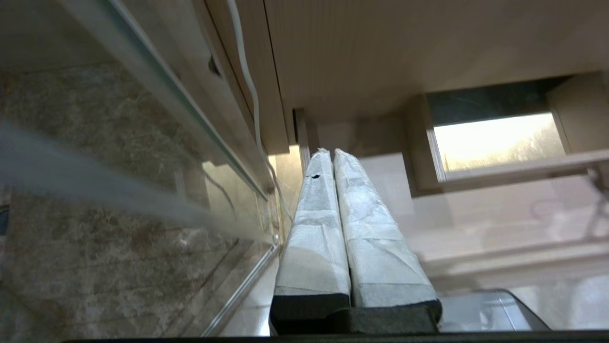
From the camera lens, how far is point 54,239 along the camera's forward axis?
92.0 centimetres

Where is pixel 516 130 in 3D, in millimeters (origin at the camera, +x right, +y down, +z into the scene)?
(553, -124, 774)

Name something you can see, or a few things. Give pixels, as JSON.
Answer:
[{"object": "glass panel", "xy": [119, 157]}]

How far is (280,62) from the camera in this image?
416 mm

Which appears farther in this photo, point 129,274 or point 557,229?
point 129,274

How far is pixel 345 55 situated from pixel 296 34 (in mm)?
88

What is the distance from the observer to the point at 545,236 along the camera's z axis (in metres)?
0.695

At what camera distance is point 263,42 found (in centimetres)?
37.0

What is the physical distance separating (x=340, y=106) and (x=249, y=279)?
53.9 centimetres

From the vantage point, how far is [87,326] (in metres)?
0.862

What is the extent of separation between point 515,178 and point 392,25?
0.566m

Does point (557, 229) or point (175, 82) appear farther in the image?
point (557, 229)

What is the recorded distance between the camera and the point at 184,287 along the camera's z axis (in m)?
0.875

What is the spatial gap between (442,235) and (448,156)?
0.199 m

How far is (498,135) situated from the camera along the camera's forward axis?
772 mm

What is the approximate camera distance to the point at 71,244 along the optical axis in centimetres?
91.5

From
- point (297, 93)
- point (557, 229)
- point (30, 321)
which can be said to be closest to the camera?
point (297, 93)

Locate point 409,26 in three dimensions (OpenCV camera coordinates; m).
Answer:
(0.137, -0.190, 0.379)
